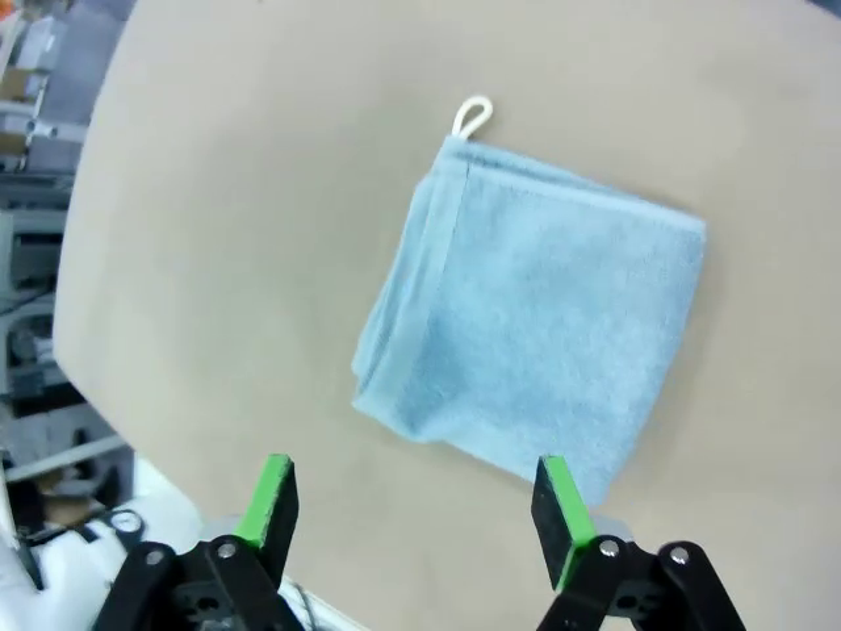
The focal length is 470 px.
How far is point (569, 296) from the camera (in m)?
0.27
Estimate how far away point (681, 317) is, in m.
0.24
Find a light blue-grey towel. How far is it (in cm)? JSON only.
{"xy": [521, 338], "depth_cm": 28.1}
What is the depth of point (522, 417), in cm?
27.1
